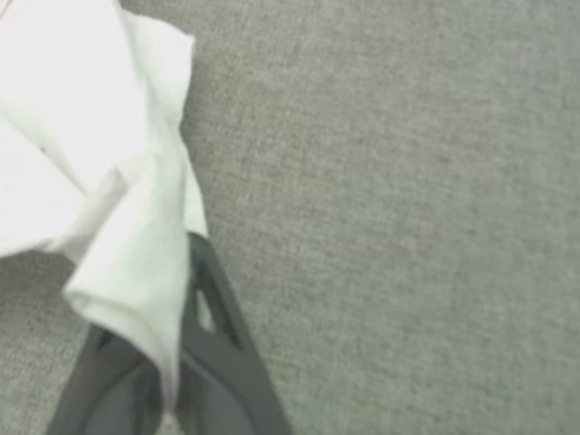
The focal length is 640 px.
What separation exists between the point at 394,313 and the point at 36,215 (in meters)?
0.084

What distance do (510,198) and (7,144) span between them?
12.6 cm

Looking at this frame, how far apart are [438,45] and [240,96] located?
6.3 cm

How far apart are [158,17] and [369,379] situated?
0.122m

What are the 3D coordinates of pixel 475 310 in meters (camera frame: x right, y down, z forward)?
(0.042, 0.022, 0.158)

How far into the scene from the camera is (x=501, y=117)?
0.621ft

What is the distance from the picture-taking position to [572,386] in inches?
6.01

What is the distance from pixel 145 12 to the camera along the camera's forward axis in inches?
7.52

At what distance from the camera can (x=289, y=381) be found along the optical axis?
142 millimetres

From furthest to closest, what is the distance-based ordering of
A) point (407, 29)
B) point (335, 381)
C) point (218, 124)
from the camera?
point (407, 29), point (218, 124), point (335, 381)

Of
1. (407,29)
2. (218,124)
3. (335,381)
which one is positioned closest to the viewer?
(335,381)

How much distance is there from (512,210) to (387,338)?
0.050 m

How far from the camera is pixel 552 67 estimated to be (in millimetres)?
202

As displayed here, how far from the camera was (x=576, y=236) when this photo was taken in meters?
0.173

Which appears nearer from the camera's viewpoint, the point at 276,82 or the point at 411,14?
the point at 276,82

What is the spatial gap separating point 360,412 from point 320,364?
13 millimetres

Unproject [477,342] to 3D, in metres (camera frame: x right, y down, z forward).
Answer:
(0.042, 0.028, 0.154)

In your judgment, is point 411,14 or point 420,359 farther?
point 411,14

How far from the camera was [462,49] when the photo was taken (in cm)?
20.1

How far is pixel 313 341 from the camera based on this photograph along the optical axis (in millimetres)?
148

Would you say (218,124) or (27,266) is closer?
(27,266)

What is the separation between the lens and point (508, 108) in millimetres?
191

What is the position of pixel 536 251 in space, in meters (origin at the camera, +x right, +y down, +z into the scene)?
(0.059, 0.008, 0.169)
